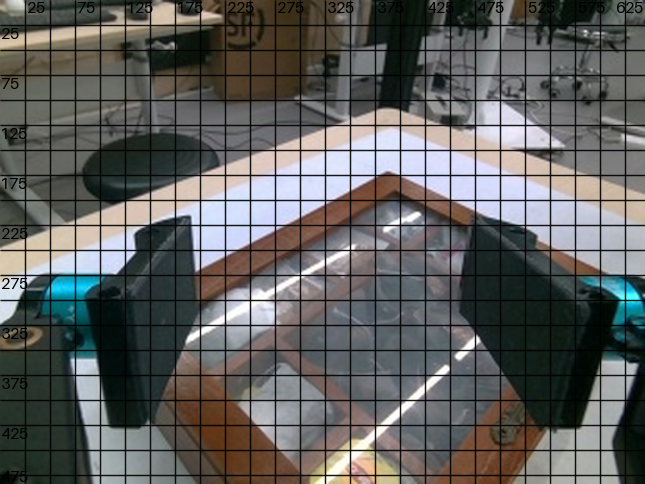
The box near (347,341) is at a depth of 247 mm.
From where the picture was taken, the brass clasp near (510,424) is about 204 mm away.
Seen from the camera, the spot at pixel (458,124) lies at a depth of 2105 mm.
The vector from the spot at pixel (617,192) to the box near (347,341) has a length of 472 mm.
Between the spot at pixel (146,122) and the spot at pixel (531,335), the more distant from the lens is the spot at pixel (146,122).
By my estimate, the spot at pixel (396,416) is 213 mm from the camera.
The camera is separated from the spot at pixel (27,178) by 1741 mm.
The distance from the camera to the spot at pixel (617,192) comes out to 552 mm.
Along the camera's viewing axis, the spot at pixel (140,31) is 1239 mm out.
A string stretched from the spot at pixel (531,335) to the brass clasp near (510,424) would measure 142 mm.
